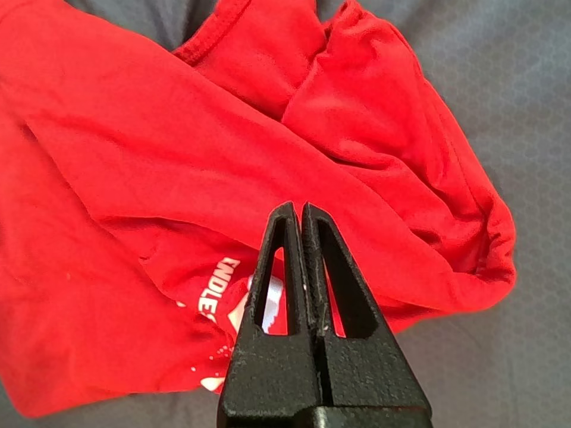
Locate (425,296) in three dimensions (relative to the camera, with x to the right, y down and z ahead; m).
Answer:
(0.080, 0.047, 0.221)

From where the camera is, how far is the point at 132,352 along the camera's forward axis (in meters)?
0.28

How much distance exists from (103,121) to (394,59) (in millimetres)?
180

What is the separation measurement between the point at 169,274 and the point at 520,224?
0.22 metres

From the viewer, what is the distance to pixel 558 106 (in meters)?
0.23

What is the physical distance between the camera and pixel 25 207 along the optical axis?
0.27 meters

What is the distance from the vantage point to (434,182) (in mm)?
230

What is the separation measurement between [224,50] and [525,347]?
10.74 inches

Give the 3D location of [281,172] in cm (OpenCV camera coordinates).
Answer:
(-0.3, -2.4, 22.7)

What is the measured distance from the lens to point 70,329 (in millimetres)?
286

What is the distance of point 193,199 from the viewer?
0.23m

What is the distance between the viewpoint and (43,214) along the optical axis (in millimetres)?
273

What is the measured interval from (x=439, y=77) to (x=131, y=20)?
0.20 m

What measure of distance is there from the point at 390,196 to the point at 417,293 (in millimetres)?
58

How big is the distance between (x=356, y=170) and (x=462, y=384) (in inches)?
6.69

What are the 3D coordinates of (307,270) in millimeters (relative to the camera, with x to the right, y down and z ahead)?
(5, 15, 99)

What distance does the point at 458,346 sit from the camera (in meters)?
0.26

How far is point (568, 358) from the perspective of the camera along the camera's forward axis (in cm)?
25.4
